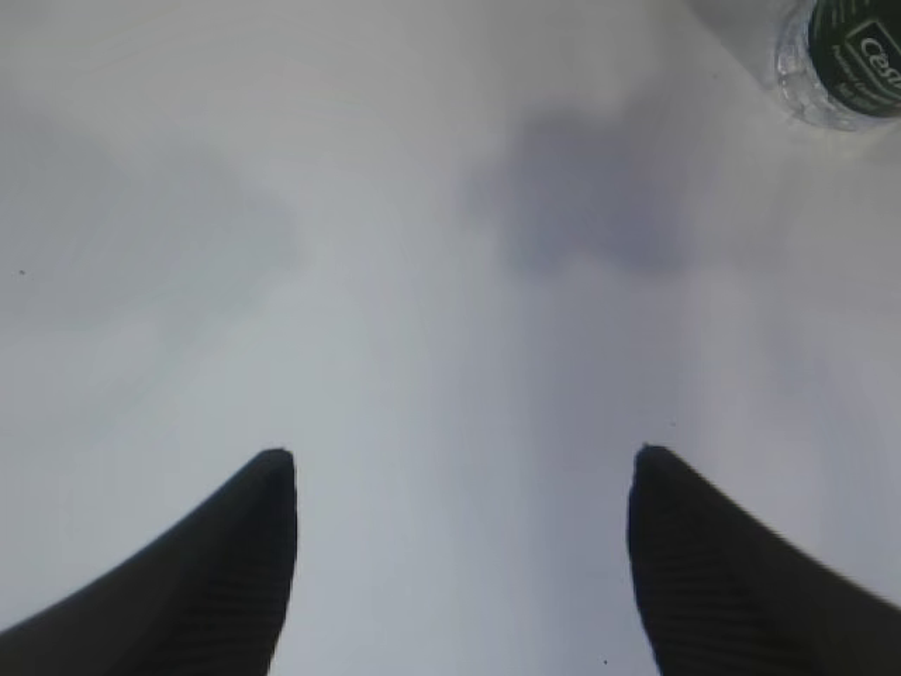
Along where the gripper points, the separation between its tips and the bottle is 166 millimeters.
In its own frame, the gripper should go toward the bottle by 135 millimeters to the right and 73 millimeters up.
